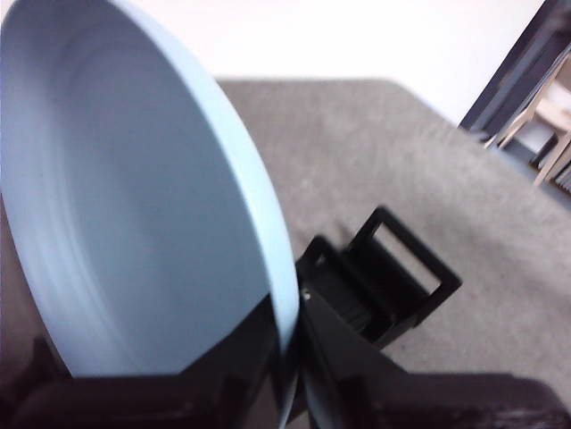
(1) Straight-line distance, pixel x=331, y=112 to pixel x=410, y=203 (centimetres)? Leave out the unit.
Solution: 25.7
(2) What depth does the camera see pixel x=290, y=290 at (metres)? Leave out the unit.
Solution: 0.108
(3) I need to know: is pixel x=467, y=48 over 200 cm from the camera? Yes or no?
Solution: no
